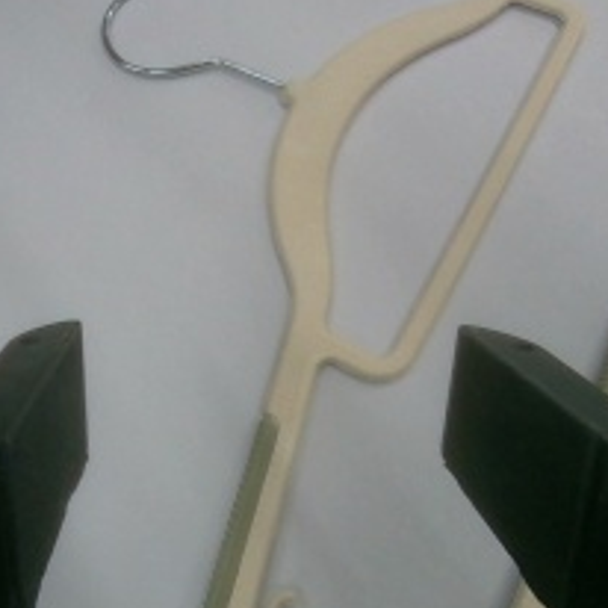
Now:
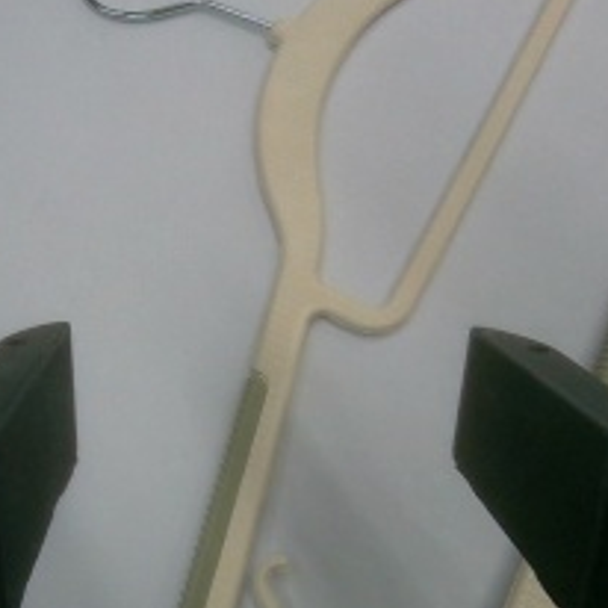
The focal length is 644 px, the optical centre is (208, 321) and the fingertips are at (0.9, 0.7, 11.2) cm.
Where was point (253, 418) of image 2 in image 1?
[264, 458]
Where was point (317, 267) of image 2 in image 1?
[325, 317]
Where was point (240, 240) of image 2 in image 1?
[253, 289]
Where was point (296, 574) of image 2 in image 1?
[304, 606]
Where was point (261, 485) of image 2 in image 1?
[272, 523]
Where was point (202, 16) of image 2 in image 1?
[218, 75]
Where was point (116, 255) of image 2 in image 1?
[134, 297]
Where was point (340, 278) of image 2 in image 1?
[347, 328]
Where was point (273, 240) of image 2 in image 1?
[284, 290]
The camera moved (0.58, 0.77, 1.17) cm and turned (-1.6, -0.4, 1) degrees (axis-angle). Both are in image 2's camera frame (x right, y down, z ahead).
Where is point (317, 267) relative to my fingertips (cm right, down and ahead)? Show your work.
Match in image 1: (325, 317)
Lens distortion: small
Without the rotation = (325, 317) rotated by (1.6, 0.4, -1) degrees = (329, 297)
Shift in y = 297 - 267 = 30 px
Pixels from centre = 297 - 321 = -24 px
Depth = (focal length * move down - pixels from centre * move ahead) / shift = (644 * 0.77 - (-24) * 1.17) / 30 = (495.88 - (-28.08)) / 30 = 523.96 / 30 = 17.5 cm
Right of the camera = (x - centre x) * depth / focal length = (317 - 208) * 17.5 / 644 = 3.0 cm
Down from the camera = (y - centre y) * depth / focal length = (267 - 321) * 17.5 / 644 = -1.5 cm
Offset = (right, down, depth) - fingertips = (3.0, -1.5, 17.5) - (0.9, 0.7, 11.2) = (2.1, -2.2, 6.3) cm
Between the fingers? no
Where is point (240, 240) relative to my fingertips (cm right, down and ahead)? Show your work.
Match in image 1: (253, 289)
Lens distortion: small
Without the rotation = (253, 289) rotated by (1.6, 0.4, -1) degrees = (257, 270)
Shift in y = 270 - 240 = 30 px
Pixels from centre = 270 - 321 = -51 px
Depth = (focal length * move down - pixels from centre * move ahead) / shift = (644 * 0.77 - (-51) * 1.17) / 30 = (495.88 - (-59.67)) / 30 = 555.55 / 30 = 18.5 cm
Right of the camera = (x - centre x) * depth / focal length = (240 - 208) * 18.5 / 644 = 0.9 cm
Down from the camera = (y - centre y) * depth / focal length = (240 - 321) * 18.5 / 644 = -2.3 cm
Offset = (right, down, depth) - fingertips = (0.9, -2.3, 18.5) - (0.9, 0.7, 11.2) = (0.0, -3.0, 7.3) cm
Between the fingers? no
